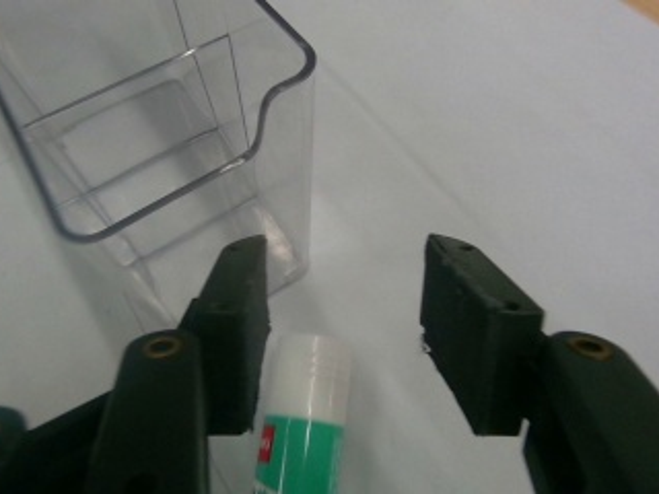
Query: Find the distance between the glue stick at (303, 422) and the camera.
Result: Around 12.9 centimeters.
Query: Tell me the distance from the viewpoint to the spot at pixel (200, 363).
Result: Around 6.6 centimeters.
Query: What depth does the camera see the spot at pixel (99, 116) at?
Result: Around 20.9 centimeters.
Query: Estimate how far from the lens the spot at pixel (466, 68) is.
Result: Around 23.0 centimeters.
Query: I'd like the distance from the camera to the spot at pixel (577, 116).
Result: Around 21.8 centimeters.
Query: Depth to the spot at pixel (38, 334), please.
Result: Around 16.3 centimeters.
